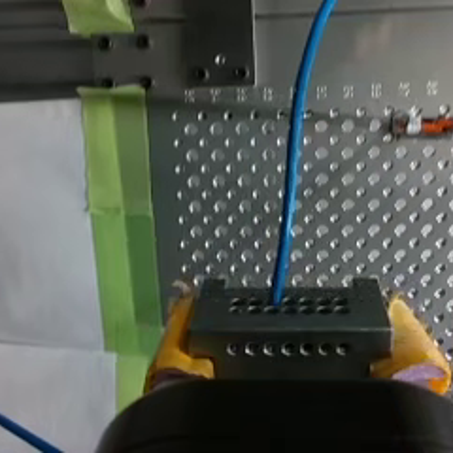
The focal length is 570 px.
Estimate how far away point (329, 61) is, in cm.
41.7
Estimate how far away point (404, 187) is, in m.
0.429
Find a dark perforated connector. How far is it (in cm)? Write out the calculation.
Position in the image: (289, 312)
Endpoints: (189, 328), (389, 328)
Span in the image = 389 - 189 = 200 px
Physical span ~ 4.2 cm
Depth = focal length * physical span / span in the image = 570 * 4.2 / 200 = 12.0 cm
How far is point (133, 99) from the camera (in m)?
0.435
